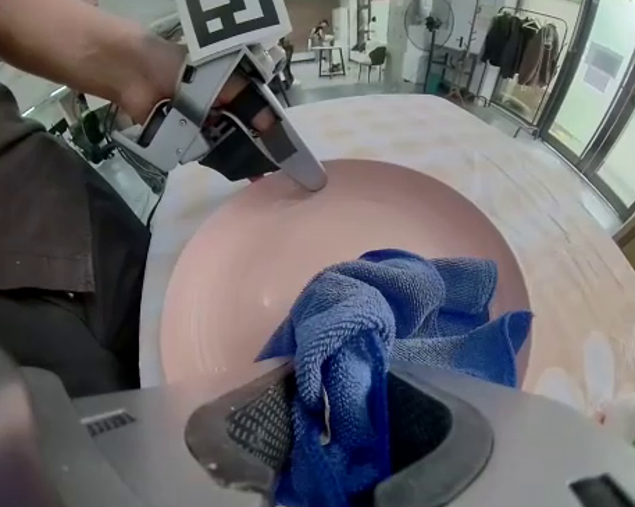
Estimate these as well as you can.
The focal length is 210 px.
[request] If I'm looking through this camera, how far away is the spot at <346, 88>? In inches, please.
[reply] 114.8
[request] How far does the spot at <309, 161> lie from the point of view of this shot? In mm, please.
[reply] 175
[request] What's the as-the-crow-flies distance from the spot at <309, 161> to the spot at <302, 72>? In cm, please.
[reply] 529.2
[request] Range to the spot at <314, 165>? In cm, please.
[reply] 18.0
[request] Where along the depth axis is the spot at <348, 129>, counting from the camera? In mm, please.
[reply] 305
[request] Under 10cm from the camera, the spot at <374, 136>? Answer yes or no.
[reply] no
